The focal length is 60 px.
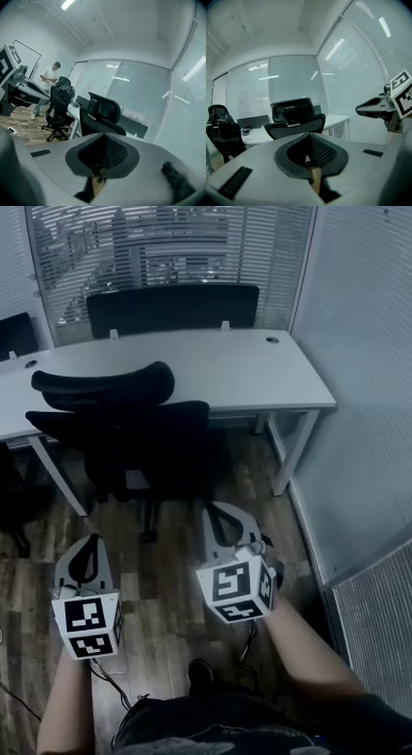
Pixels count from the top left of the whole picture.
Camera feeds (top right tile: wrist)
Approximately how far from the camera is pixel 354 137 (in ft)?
2.626

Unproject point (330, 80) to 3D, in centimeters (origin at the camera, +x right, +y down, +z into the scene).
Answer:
(46.0, -48.7, 123.9)

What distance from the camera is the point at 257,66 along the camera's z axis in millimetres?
1099

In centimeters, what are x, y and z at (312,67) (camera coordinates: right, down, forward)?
(9.1, -93.5, 147.6)

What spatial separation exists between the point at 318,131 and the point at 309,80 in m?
1.194

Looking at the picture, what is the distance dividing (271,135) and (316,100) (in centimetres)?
114.3

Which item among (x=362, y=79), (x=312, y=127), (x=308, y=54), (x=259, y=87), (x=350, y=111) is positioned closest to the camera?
(x=312, y=127)

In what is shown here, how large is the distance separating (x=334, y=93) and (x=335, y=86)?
0.463ft

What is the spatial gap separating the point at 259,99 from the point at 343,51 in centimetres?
183.6

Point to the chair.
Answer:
(296, 116)

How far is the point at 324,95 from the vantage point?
1486 mm

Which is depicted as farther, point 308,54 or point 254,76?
point 308,54

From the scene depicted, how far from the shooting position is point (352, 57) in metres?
0.642

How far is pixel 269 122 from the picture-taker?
43.29 inches

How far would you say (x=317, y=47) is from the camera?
1.351m

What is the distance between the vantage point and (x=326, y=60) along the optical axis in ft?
3.930

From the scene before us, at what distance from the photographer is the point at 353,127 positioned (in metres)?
0.833

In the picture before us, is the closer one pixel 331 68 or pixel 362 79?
pixel 362 79
